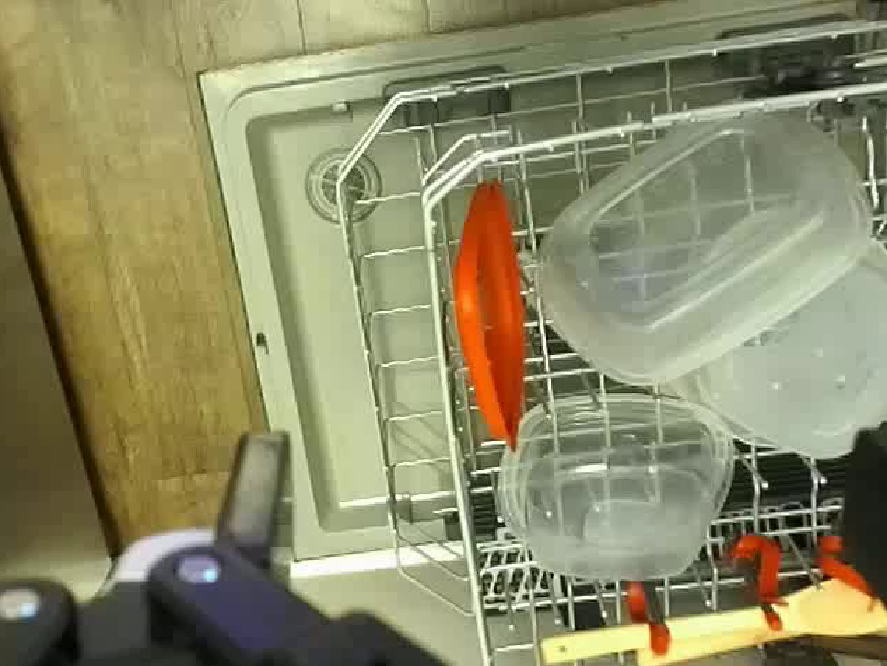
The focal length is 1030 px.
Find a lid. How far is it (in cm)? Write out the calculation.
Pixel: (719, 230)
Opposite edges: (563, 336), (839, 148)
Size in the image = √((839 − 563)² + (336 − 148)²) = 334 px
True size ≈ 21.6 cm
Distance from the camera = focal length × true size ÷ size in the image = 1030 × 21.6 ÷ 334 = 66.6 cm
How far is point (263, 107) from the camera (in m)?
1.087
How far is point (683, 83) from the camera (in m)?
1.017
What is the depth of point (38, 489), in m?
1.213
